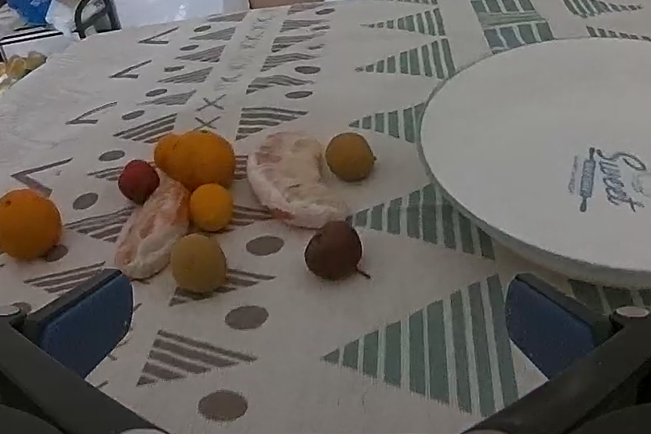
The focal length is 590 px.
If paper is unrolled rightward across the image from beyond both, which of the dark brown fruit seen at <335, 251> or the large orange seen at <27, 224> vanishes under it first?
the large orange
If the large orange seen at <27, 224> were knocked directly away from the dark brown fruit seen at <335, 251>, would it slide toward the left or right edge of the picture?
left
